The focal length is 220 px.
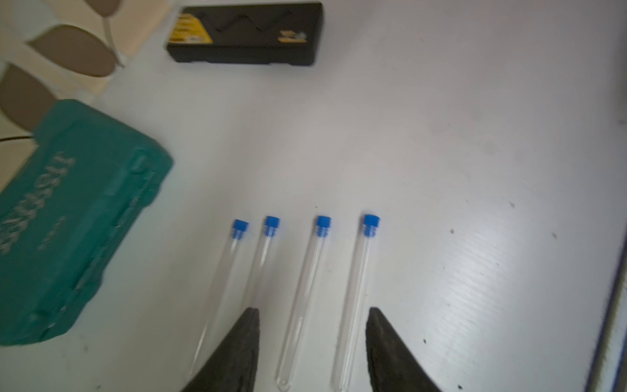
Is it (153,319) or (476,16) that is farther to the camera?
(476,16)

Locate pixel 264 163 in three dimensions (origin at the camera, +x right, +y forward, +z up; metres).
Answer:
(-0.062, 0.280, 0.038)

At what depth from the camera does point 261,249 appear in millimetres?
249

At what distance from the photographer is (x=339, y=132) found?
0.905ft

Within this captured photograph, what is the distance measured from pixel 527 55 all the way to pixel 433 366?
13.59 inches

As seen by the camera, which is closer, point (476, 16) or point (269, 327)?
point (269, 327)

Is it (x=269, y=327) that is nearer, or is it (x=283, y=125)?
(x=269, y=327)

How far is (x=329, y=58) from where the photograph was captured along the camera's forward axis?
1.025 ft

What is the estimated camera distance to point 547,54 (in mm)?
261

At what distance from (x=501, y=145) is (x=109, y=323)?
0.48 m

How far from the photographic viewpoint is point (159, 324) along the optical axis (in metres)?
0.24

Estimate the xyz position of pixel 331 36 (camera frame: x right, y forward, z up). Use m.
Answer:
(0.027, 0.323, 0.219)

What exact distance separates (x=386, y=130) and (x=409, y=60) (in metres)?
0.10

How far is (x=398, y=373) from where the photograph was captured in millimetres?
64

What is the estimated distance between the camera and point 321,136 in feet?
0.91

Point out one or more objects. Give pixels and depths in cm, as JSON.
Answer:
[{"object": "blue stopper", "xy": [371, 222], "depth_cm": 23.5}, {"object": "white table", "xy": [474, 169], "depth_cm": 23.7}]

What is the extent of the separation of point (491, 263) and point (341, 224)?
147 millimetres

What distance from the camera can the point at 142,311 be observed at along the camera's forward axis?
250 millimetres
